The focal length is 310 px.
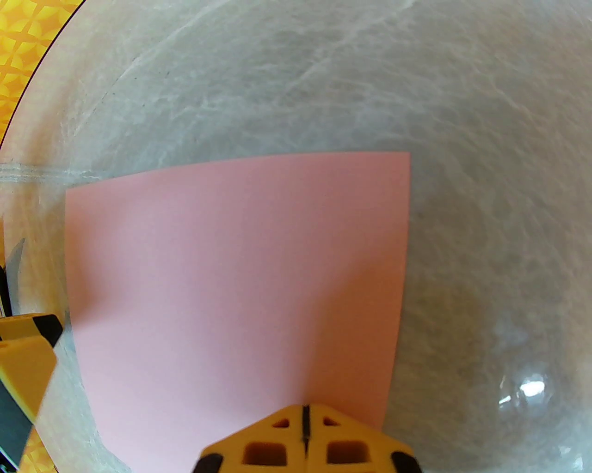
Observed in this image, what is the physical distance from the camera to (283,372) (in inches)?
3.70

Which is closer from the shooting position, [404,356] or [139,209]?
[404,356]

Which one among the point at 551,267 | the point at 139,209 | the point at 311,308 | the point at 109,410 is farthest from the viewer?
the point at 109,410

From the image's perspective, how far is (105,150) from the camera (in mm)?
128

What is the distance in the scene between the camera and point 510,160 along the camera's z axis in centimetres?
6.3

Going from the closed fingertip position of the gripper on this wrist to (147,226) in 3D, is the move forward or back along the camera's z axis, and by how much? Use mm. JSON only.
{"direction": "forward", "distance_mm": 25}

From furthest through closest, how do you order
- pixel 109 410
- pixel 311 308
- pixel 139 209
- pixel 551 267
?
1. pixel 109 410
2. pixel 139 209
3. pixel 311 308
4. pixel 551 267

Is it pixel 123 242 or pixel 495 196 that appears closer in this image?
pixel 495 196

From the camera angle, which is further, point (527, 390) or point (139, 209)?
point (139, 209)

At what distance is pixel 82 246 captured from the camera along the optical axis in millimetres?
142

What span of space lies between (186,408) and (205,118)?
0.119 meters

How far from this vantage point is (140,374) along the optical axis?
12.8 cm

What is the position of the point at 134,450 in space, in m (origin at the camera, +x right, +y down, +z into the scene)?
(-0.109, 0.127, 0.146)

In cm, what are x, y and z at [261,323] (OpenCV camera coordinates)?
(-1.3, 2.1, 9.6)

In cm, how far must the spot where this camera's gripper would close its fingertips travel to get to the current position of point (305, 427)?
1.7

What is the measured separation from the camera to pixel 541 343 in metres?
0.062

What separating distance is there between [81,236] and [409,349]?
172 millimetres

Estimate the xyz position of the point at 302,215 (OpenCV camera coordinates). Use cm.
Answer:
(0.0, -1.1, 8.7)

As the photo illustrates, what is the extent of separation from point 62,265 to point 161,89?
136 millimetres

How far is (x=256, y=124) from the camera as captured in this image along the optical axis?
9.1 cm

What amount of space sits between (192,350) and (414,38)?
5.18 inches

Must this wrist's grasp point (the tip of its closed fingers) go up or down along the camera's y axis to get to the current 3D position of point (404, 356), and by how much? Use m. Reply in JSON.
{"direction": "up", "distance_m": 0.021}

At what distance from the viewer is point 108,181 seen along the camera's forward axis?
0.127 metres

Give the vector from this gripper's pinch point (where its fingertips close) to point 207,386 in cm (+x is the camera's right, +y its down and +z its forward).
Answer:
(-3.9, 0.2, 1.9)

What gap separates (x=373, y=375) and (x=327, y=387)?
15 mm

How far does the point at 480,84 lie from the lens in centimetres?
6.3

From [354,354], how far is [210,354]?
5.4 cm
